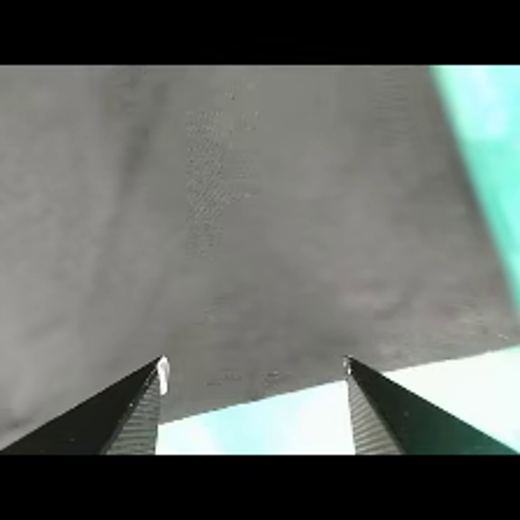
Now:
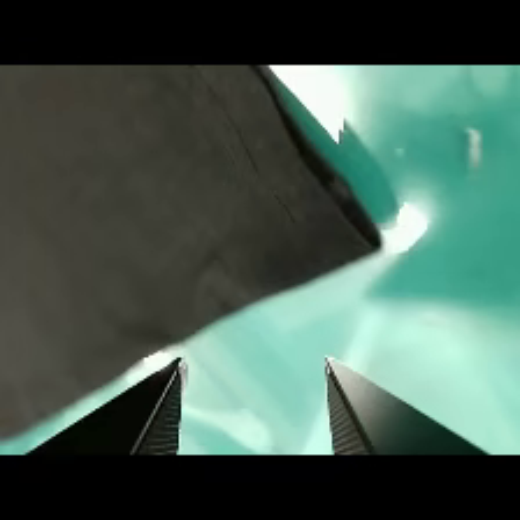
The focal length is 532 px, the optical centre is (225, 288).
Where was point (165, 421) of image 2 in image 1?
on the gripper
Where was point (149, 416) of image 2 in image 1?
on the gripper
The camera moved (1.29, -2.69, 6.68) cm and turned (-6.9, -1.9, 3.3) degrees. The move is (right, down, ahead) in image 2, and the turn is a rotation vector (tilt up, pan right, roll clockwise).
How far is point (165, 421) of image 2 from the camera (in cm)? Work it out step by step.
Match in image 1: it moves with the camera, so can't triangulate
Depth by eye ≈ 14.4 cm
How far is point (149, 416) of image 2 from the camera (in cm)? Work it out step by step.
Match in image 1: it moves with the camera, so can't triangulate
Depth by eye ≈ 12.9 cm
